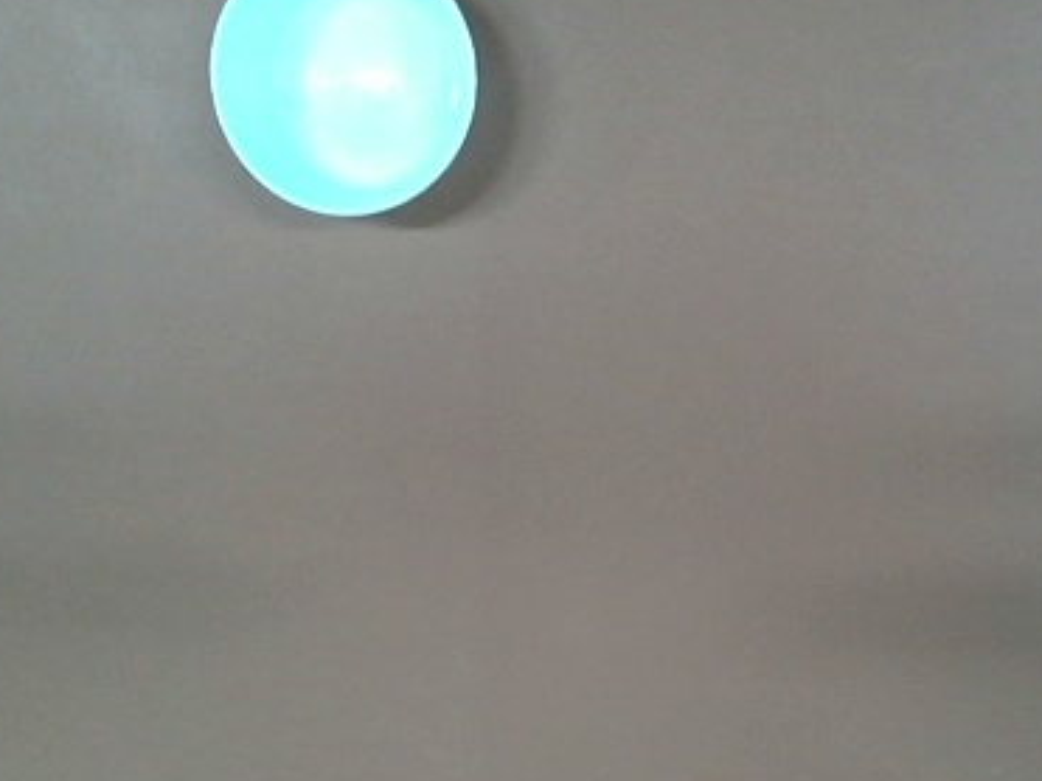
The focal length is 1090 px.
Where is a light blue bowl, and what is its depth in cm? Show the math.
Location: (341, 37)
Edge pixels: (212, 74), (476, 74)
Apparent size = 476 − 212 = 264 px
Physical size ≈ 11.9 cm
Distance = focal length × physical size / apparent size = 1090 × 11.9 / 264 = 49.1 cm
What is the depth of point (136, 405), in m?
0.56
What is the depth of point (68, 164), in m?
0.54
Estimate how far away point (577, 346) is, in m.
0.54
